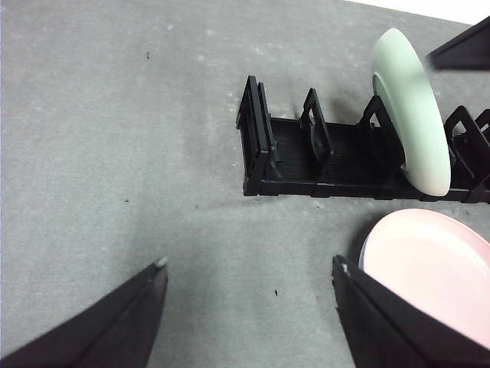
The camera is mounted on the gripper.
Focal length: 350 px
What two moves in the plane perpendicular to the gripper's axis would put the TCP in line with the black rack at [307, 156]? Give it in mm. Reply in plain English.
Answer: In the gripper's own frame, pointing the fingers straight at the black rack at [307, 156] calls for a shift of 72 millimetres to the right and 53 millimetres down.
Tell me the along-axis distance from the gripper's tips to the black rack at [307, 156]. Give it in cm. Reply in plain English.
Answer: In the gripper's forward direction, the gap from the tips to the black rack at [307, 156] measures 32.9 centimetres.
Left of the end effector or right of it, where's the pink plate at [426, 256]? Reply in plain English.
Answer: Relative to the end effector, the pink plate at [426, 256] falls on the right.
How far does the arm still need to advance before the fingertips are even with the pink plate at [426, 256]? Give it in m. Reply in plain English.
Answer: Measured along the approach axis, the fingertips are short of the pink plate at [426, 256] by 0.239 metres.
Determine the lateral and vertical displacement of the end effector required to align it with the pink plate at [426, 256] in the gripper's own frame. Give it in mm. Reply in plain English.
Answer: The sideways and vertical offset from the gripper's axis to the pink plate at [426, 256] is 198 millimetres to the right and 145 millimetres down.
